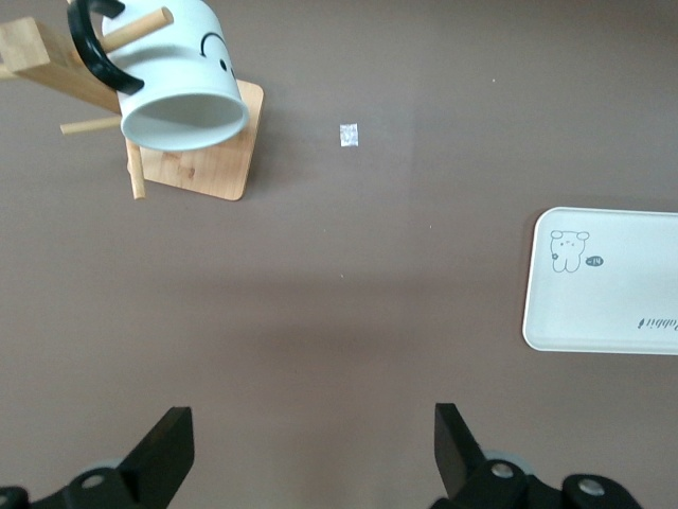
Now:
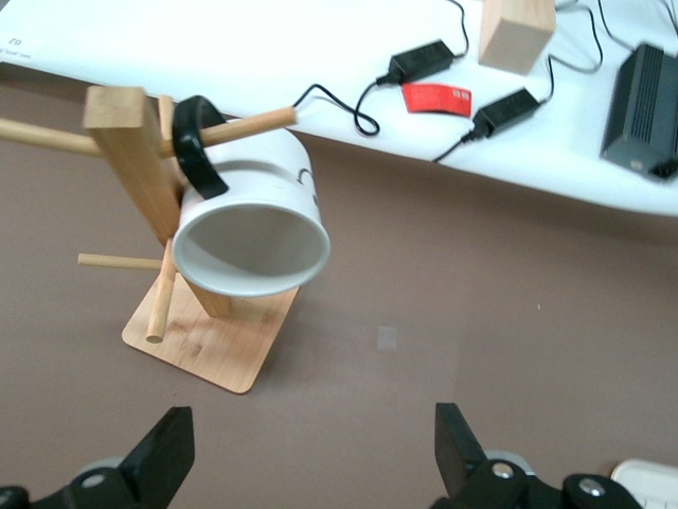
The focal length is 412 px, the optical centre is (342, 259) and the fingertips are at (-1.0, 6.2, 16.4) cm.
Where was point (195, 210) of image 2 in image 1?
[126, 105]
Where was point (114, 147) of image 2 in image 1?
[38, 76]
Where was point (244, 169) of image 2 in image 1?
[151, 58]
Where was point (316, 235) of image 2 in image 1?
[232, 102]
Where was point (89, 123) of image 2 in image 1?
[11, 67]
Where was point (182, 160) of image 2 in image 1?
[95, 70]
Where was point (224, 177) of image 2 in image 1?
[136, 73]
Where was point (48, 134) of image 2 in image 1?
out of view
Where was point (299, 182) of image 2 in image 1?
[203, 56]
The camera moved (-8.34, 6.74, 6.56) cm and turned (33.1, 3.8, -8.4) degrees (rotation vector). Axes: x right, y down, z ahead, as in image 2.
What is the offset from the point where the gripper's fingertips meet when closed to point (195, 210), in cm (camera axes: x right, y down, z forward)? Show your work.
Match in image 1: (126, 105)
Lens distortion: small
With the camera's turn undone = (126, 105) rotated by (-33.1, -3.8, 8.4) degrees = (111, 318)
Shift in y = 318 - 210 = 108 px
Pixels from centre = 318 - 259 = 59 px
Depth = (focal length * move down - pixels from centre * move ahead) / shift = (412 * 6.74 - 59 * 6.56) / 108 = (2776.88 - 387.04) / 108 = 2389.84 / 108 = 22.1 cm
Right of the camera = (x - centre x) * depth / focal length = (195 - 342) * 22.1 / 412 = -7.9 cm
Down from the camera = (y - centre y) * depth / focal length = (210 - 259) * 22.1 / 412 = -2.6 cm
From the fingertips = (right, down, depth) - fingertips = (-7.9, -2.6, 22.1) - (-1.0, 6.2, 16.4) = (-6.9, -8.8, 5.7) cm
If I closed now, would that point be between the fingertips? no
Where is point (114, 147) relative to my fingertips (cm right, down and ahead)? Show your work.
Match in image 1: (38, 76)
Lens distortion: small
With the camera's turn undone = (38, 76) rotated by (-33.1, -3.8, 8.4) degrees = (40, 281)
Shift in y = 281 - 147 = 134 px
Pixels from centre = 281 - 259 = 22 px
Depth = (focal length * move down - pixels from centre * move ahead) / shift = (412 * 6.74 - 22 * 6.56) / 134 = (2776.88 - 144.32) / 134 = 2632.56 / 134 = 19.6 cm
Right of the camera = (x - centre x) * depth / focal length = (114 - 342) * 19.6 / 412 = -10.8 cm
Down from the camera = (y - centre y) * depth / focal length = (147 - 259) * 19.6 / 412 = -5.3 cm
From the fingertips = (right, down, depth) - fingertips = (-10.8, -5.3, 19.6) - (-1.0, 6.2, 16.4) = (-9.8, -11.5, 3.2) cm
If I closed now, would that point be between the fingertips? no
